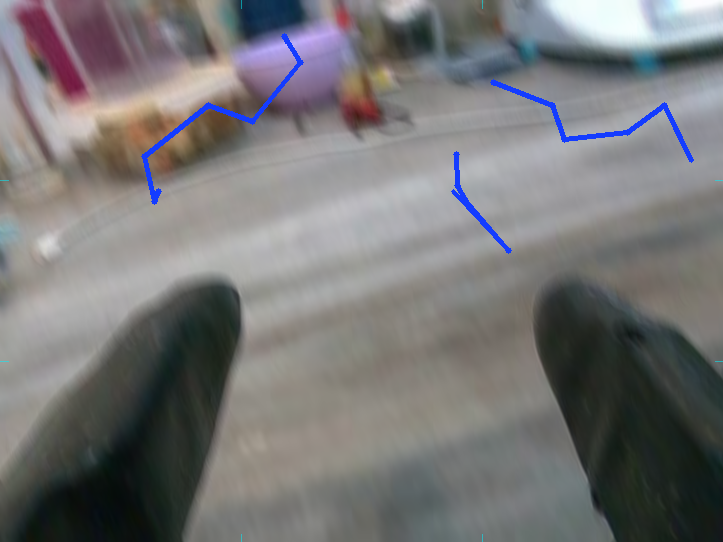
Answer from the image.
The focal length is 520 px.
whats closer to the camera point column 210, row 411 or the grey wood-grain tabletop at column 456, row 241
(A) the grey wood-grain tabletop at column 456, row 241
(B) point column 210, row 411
(B) point column 210, row 411
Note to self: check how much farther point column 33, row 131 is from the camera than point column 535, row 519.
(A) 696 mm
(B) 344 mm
(B) 344 mm
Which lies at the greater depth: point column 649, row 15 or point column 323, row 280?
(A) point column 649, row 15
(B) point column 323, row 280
(A) point column 649, row 15
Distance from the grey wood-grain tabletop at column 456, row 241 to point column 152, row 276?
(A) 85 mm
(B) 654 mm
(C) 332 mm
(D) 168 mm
(D) 168 mm
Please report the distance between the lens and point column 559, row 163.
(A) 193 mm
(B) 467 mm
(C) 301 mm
(C) 301 mm
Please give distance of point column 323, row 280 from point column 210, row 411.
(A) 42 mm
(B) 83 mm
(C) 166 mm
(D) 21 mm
(C) 166 mm
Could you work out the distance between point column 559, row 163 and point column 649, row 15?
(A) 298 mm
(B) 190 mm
(B) 190 mm
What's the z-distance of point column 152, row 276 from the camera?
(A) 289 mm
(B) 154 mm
(A) 289 mm
